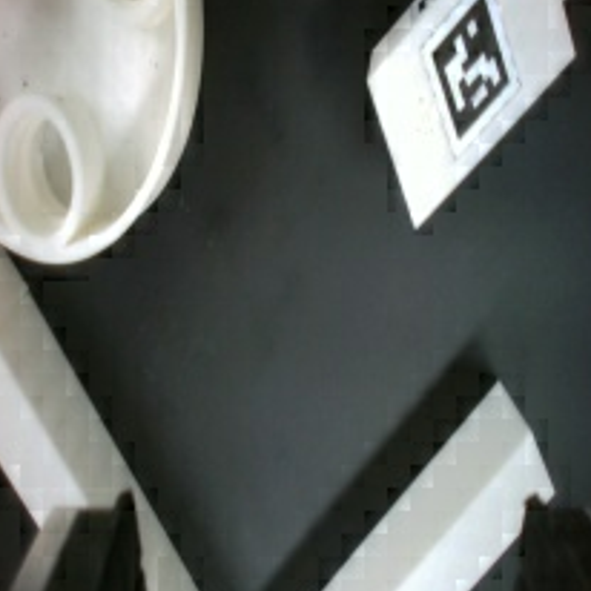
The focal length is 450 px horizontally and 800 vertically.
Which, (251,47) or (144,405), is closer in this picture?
(251,47)

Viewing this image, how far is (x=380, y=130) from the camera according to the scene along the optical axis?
19.2 centimetres

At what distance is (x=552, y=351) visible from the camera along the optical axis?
0.689 feet

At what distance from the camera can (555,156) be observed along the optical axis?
195 mm

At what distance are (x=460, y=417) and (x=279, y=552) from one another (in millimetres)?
95

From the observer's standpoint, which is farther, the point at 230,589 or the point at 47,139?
the point at 230,589

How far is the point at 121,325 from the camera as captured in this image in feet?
0.67

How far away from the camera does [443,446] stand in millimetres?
216

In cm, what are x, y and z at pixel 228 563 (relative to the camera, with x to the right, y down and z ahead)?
(-3.3, 7.4, 22.4)

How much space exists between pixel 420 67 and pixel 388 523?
4.73 inches

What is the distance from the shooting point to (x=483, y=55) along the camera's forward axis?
0.15 meters

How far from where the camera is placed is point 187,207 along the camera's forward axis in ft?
0.64

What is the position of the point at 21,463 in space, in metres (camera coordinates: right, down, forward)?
(-0.108, 0.037, 0.180)

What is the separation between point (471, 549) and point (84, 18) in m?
0.20

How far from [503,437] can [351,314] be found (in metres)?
0.07

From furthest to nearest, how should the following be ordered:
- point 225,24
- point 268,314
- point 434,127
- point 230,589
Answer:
point 230,589 > point 268,314 > point 225,24 > point 434,127

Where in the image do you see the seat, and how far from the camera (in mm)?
(76,113), 167 mm

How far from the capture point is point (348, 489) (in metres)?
0.22
